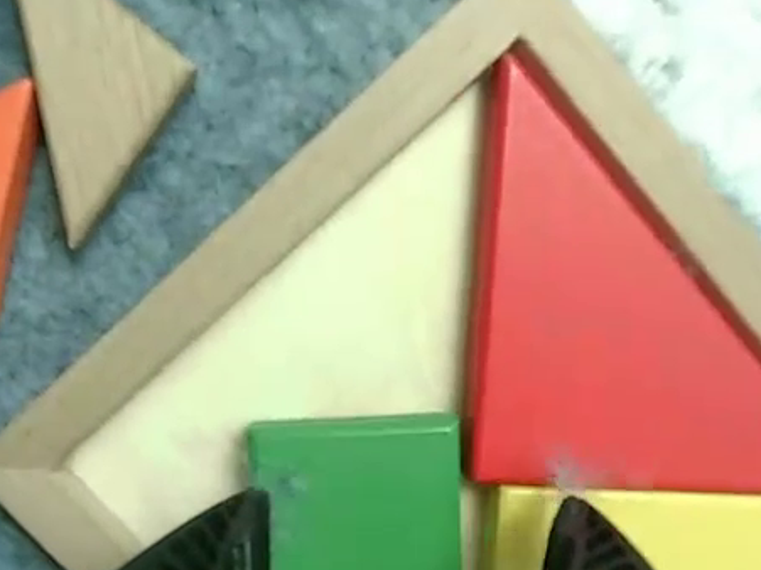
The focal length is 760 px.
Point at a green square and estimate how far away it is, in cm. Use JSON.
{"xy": [363, 488], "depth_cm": 12.4}
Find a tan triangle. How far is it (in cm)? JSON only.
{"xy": [112, 78], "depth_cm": 11.6}
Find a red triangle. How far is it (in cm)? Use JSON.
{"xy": [615, 378], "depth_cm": 12.4}
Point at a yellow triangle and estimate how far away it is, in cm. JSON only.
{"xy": [731, 555], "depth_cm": 12.9}
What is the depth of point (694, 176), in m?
0.122
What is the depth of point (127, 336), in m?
0.121
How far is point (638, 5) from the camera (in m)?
0.127
